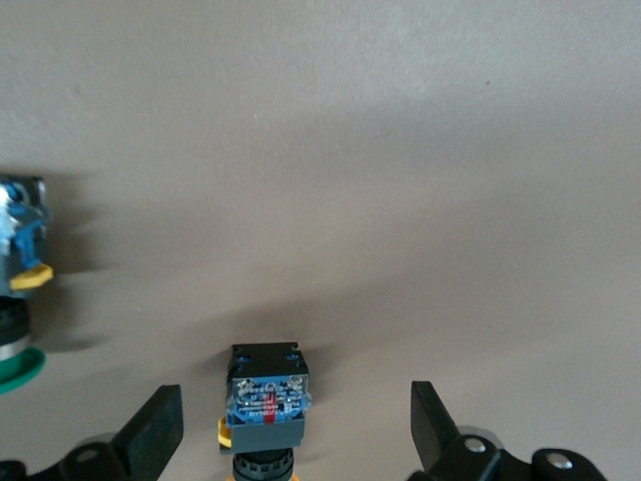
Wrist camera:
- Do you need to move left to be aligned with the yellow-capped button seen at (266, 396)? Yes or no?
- yes
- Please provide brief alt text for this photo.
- Robot gripper above two electrical components
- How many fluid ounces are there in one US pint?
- 16 US fluid ounces
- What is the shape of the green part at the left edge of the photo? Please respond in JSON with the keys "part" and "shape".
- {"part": "green part", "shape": "round"}
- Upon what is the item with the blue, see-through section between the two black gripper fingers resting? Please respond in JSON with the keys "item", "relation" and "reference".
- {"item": "item with blue see-through section", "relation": "on", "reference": "plain greyish surface"}
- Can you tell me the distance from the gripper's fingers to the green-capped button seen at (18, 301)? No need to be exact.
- approximately 4 in
